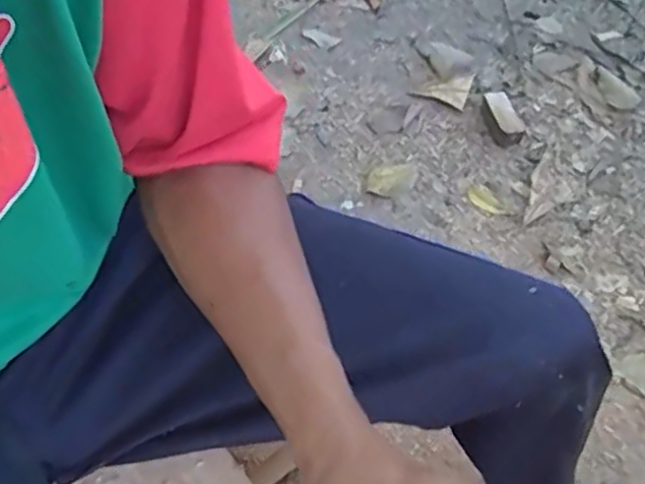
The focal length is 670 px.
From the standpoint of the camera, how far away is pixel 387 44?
130.4 centimetres

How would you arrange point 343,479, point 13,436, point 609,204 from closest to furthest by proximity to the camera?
point 343,479, point 13,436, point 609,204

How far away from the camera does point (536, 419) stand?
1.685 ft

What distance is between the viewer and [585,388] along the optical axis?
0.50 meters

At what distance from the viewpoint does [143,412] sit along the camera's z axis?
1.537ft

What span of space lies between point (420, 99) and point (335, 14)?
28.1 cm

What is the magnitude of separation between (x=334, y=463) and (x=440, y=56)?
1.09 meters

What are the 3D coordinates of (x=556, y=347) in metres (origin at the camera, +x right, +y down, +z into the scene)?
(0.164, 0.074, 0.470)

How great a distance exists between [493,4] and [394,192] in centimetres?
51.5

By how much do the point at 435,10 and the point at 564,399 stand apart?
102.9cm

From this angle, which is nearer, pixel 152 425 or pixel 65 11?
pixel 65 11

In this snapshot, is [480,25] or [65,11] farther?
[480,25]

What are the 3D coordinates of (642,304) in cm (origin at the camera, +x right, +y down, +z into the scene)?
(48.2, 9.4, 100.9)

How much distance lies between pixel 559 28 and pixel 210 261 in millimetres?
1165

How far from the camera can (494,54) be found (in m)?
1.27

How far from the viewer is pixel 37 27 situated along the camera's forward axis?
25.9 centimetres

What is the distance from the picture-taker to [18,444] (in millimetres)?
460

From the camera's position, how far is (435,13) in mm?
1348

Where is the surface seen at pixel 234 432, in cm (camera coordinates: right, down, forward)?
(-6.5, 14.0, 49.3)

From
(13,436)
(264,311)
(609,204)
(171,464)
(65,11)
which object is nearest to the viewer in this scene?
(65,11)

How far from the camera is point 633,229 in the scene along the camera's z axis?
1072 millimetres

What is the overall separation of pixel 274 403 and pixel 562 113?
3.371 ft
